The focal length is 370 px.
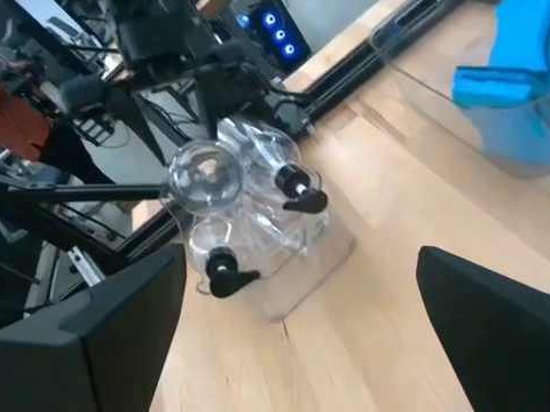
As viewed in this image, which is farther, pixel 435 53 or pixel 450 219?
pixel 435 53

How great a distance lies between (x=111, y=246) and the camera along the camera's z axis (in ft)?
2.24

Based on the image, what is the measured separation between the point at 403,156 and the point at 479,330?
1.370 ft

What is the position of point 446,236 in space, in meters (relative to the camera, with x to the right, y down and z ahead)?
(0.174, 0.031, 0.376)

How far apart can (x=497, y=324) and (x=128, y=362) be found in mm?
74

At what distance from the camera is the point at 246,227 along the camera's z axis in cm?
40.1

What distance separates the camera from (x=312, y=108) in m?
0.64

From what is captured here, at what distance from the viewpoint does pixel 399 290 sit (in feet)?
1.21

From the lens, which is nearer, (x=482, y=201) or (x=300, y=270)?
(x=482, y=201)

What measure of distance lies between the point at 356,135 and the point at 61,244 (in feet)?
1.69

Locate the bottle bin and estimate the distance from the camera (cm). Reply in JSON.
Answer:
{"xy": [260, 247], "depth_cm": 40.9}

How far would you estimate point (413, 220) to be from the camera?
0.41 metres

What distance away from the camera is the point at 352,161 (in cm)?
52.2

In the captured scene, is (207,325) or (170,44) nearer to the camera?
(170,44)

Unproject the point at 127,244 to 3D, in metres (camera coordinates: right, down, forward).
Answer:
(-0.290, 0.076, 0.719)

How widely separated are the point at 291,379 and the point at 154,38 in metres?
0.38

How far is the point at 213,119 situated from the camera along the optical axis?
413mm

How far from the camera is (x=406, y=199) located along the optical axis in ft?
1.41
